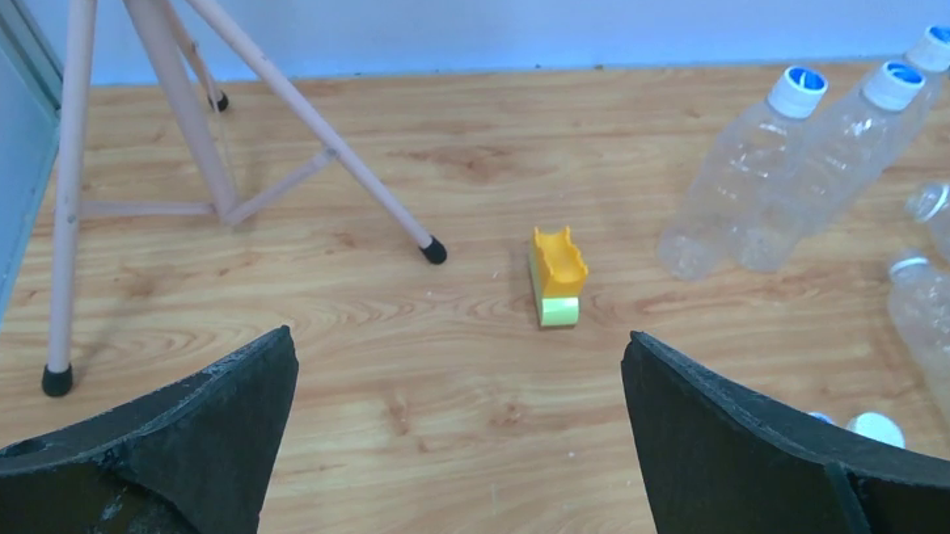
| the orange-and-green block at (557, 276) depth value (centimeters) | 47.2 |
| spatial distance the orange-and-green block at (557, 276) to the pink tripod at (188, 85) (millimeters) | 311 |
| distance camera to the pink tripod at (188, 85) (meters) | 0.391 |
